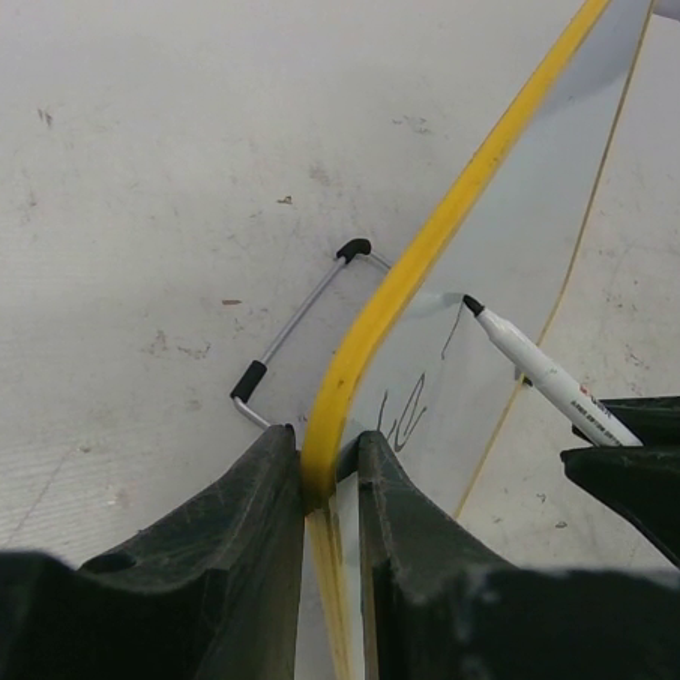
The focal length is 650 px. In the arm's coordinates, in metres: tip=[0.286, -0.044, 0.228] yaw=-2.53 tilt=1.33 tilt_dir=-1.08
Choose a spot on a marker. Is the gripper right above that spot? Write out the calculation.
Marker: at (557, 386)
Where the gripper would land: (326, 442)
Offset right in the image ≈ 0.079 m
Offset up in the image ≈ 0.030 m
Image right, in the arm's axes = (cos(yaw), sin(yaw)) = (cos(-2.53), sin(-2.53)) = (-0.819, -0.574)
Image up, in the arm's axes = (-sin(yaw), cos(yaw)) = (0.574, -0.819)
Move = offset right × image right + offset up × image up = 0.079 × (-0.819, -0.574) + 0.030 × (0.574, -0.819) = (-0.047, -0.070) m
New position = tip + move = (0.286, -0.044) + (-0.047, -0.070) = (0.239, -0.114) m
Length of the move = √((-0.047)² + (-0.070)²) = 0.084 m
Lined up (within 0.02 m)? 0.084 ≥ 0.02, so no
